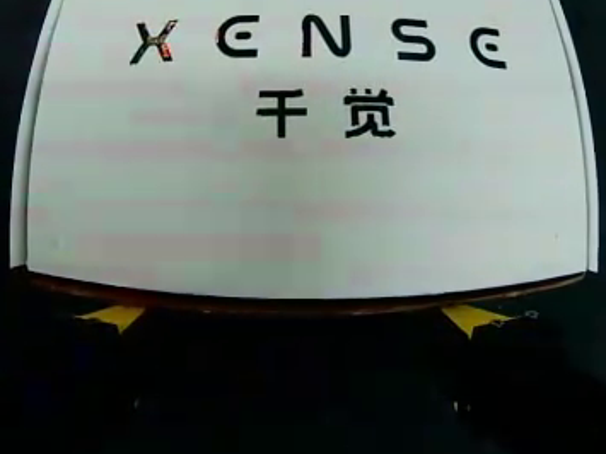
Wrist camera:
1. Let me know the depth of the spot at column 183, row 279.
90 mm
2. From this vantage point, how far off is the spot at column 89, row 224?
90 mm
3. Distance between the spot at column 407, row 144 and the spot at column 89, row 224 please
91 mm
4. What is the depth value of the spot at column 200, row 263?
90 mm
